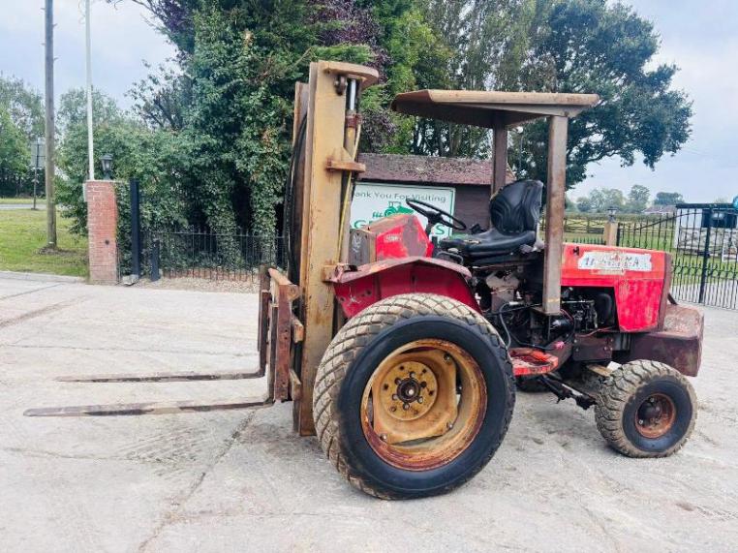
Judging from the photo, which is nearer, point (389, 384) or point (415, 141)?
point (389, 384)

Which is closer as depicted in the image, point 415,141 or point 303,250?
point 303,250

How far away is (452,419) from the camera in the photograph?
3939mm

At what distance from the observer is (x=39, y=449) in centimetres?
432

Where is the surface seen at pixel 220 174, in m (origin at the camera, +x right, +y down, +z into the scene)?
(-3.32, -2.27, 13.81)

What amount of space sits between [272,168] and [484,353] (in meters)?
10.8

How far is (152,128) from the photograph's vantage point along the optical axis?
15180 mm

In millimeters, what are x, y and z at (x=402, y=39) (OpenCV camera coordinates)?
(1026, -7287, 19000)

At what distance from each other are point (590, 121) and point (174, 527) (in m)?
34.1

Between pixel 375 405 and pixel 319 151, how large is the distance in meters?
1.61

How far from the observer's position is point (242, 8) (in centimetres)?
1306

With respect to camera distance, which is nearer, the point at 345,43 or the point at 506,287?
the point at 506,287

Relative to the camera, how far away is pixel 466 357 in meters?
3.73

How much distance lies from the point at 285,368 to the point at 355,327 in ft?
2.13

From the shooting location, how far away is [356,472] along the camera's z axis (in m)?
3.53

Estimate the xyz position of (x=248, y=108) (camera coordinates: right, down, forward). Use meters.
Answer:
(-2.56, -3.56, 13.16)

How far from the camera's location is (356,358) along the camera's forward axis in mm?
3461

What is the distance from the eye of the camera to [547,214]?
4277 millimetres

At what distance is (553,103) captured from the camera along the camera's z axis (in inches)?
162

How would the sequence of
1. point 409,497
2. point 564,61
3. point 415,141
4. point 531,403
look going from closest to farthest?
point 409,497, point 531,403, point 415,141, point 564,61

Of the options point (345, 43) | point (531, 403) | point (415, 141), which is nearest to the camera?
point (531, 403)

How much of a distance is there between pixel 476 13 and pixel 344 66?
2381cm

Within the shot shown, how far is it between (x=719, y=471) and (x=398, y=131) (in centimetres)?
1572
